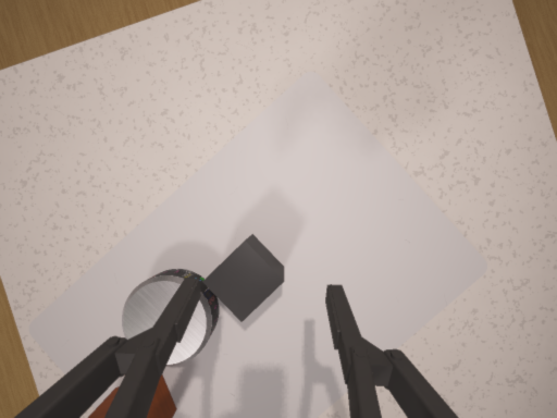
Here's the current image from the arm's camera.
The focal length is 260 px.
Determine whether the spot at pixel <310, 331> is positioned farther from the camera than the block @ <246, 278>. yes
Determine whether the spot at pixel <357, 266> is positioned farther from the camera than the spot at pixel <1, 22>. no
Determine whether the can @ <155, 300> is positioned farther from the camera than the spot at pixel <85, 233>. no
